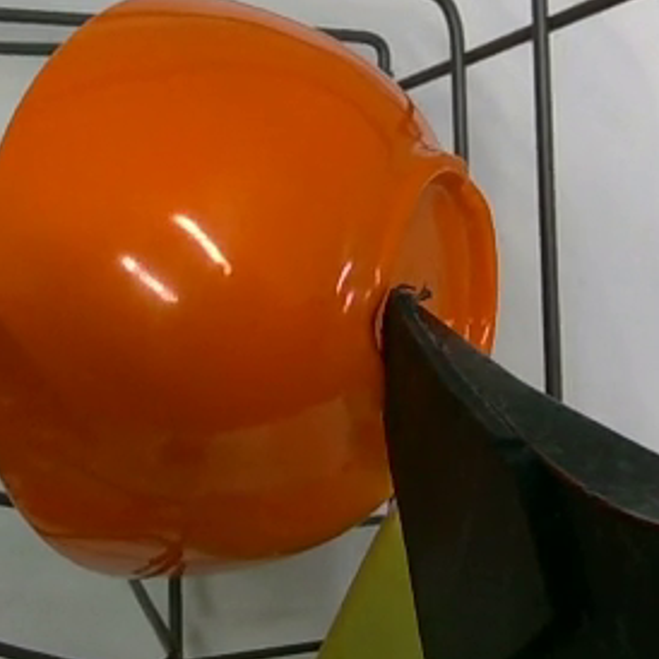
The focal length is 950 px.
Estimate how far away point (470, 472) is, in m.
0.096
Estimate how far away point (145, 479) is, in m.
0.147
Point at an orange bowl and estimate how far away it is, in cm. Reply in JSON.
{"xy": [217, 191], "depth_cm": 14.2}
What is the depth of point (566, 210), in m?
0.301
